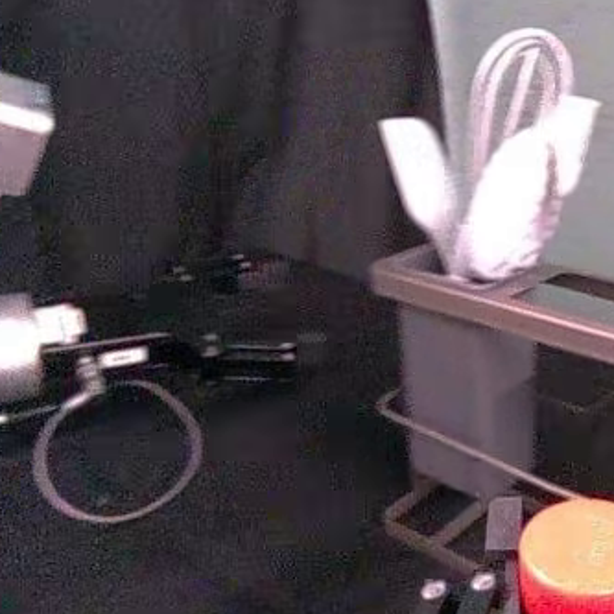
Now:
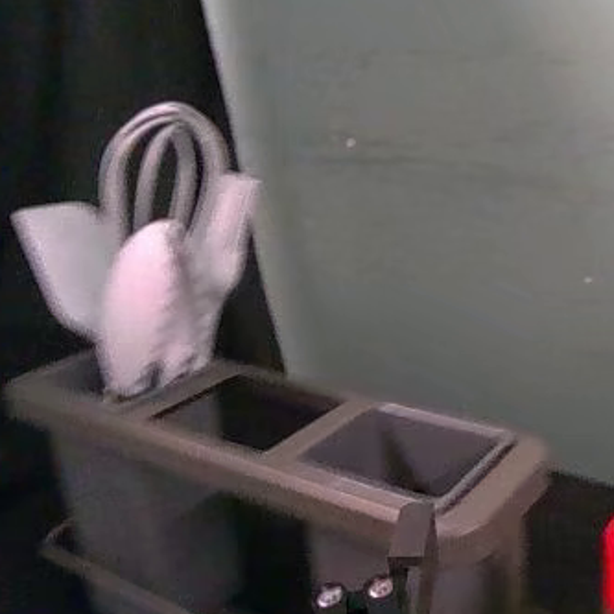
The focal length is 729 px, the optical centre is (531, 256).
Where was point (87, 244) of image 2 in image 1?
[430, 154]
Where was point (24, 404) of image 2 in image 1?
[393, 281]
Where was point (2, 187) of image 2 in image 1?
[245, 123]
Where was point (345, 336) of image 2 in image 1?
hidden
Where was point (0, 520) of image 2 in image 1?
[289, 400]
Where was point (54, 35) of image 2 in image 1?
out of view
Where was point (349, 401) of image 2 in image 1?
out of view
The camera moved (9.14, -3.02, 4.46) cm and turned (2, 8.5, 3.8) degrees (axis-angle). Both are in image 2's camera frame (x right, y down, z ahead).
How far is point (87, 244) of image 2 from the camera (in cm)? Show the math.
In image 1: (430, 154)
Lens distortion: small
With the camera's turn undone = (430, 154) rotated by (-2, -8.5, -3.8) degrees = (311, 188)
Disparity in x = 311 - 87 = 224 px
Pixels from centre = 311 - 531 = -220 px
Depth = (focal length × move right - pixels from centre × move ahead) / disparity = (729 × 9.14 - (-220) × 4.46) / 224 = (6663.06 - (-981.2)) / 224 = 7644.26 / 224 = 34.1 cm
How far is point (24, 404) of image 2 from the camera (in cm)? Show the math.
In image 1: (393, 281)
Lens distortion: too large to triangulate
Depth ≈ 30.4 cm
